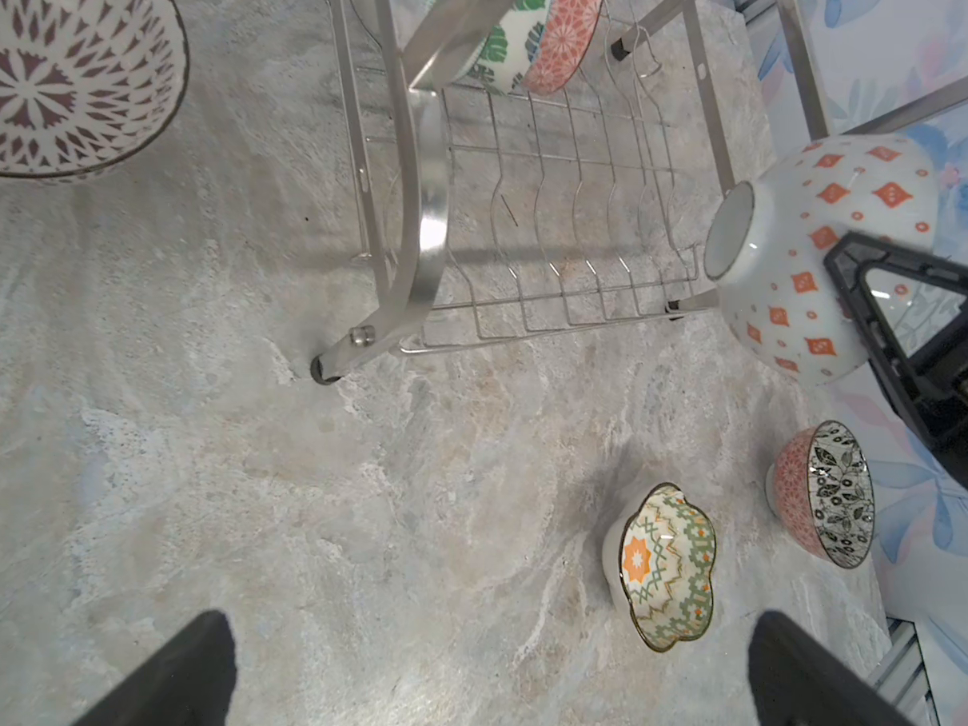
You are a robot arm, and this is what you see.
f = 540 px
**Want the floral bowl at 662,540 closer to the image centre? Push it from which side, right or left?
(1) right (2) left**
1

**To centre the floral bowl at 662,540 in the photo, should the floral bowl at 662,540 be slid right or left, as seen from the camera?
(1) right (2) left**
2

